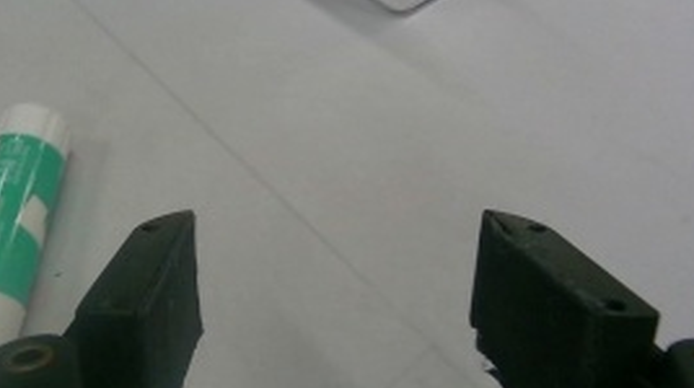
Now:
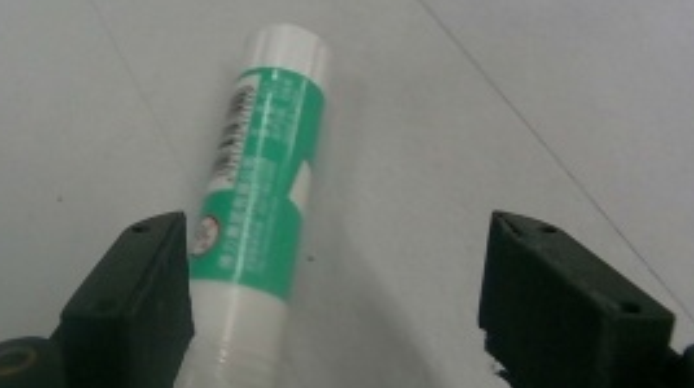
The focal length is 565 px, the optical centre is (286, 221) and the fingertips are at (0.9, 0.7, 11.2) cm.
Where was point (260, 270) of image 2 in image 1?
out of view
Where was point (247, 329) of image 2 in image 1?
out of view
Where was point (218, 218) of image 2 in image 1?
out of view
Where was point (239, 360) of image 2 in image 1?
out of view
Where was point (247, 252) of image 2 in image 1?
out of view
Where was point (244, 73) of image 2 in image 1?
out of view
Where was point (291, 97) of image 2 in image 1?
[21, 151]
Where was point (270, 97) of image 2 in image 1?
[5, 153]
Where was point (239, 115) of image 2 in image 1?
out of view
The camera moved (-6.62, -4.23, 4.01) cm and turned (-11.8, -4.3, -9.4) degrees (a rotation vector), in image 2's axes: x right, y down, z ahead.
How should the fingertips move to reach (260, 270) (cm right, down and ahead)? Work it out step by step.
In image 1: out of view, so can't triangulate
Estimated depth ≈ 12.5 cm
Right of the camera = (x - centre x) × depth / focal length = (260 - 286) × 12.5 / 565 = -0.6 cm
Down from the camera = (y - centre y) × depth / focal length = (270 - 221) × 12.5 / 565 = 1.1 cm
From the fingertips = (right, down, depth) - fingertips = (-0.6, 1.1, 12.5) - (0.9, 0.7, 11.2) = (-1.5, 0.4, 1.3) cm
If I closed now, would that point be between the fingertips? maybe
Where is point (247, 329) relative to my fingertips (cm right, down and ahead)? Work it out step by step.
In image 1: out of view, so can't triangulate
Estimated depth ≈ 12.1 cm
Right of the camera = (x - centre x) × depth / focal length = (247 - 286) × 12.1 / 565 = -0.8 cm
Down from the camera = (y - centre y) × depth / focal length = (329 - 221) × 12.1 / 565 = 2.3 cm
From the fingertips = (right, down, depth) - fingertips = (-0.8, 2.3, 12.1) - (0.9, 0.7, 11.2) = (-1.7, 1.6, 0.9) cm
If I closed now, would that point be between the fingertips? no
